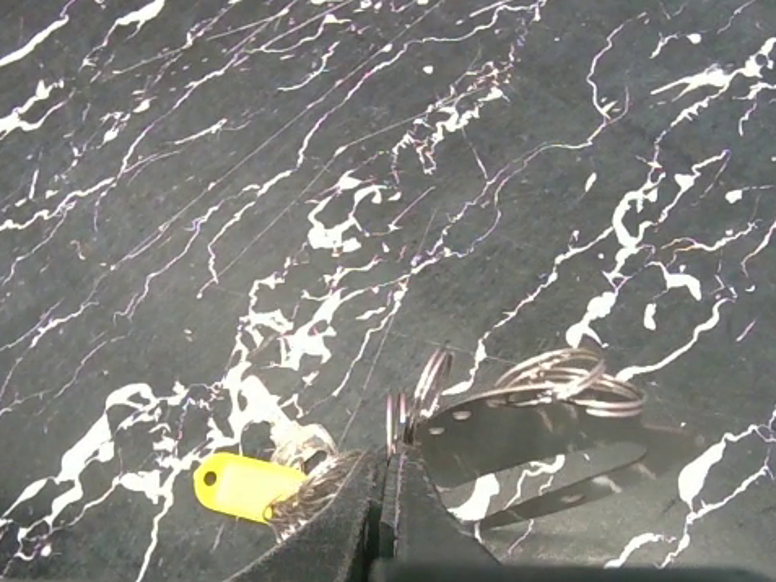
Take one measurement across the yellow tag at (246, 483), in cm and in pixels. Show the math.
Physical size ≈ 2.2 cm
Opposite edges: (239, 516), (253, 459)
Apparent size = √((253 - 239)² + (516 - 459)²) = 59 px
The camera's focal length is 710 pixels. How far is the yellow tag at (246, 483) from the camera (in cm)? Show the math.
Depth = focal length × physical size / apparent size = 710 × 2.2 / 59 = 26.5 cm
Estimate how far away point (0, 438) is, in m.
0.295
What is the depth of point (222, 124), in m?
0.347
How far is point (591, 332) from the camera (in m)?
0.279
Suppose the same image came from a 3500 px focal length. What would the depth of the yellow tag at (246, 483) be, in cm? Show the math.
Depth = focal length × physical size / apparent size = 3500 × 2.2 / 59 = 130.5 cm
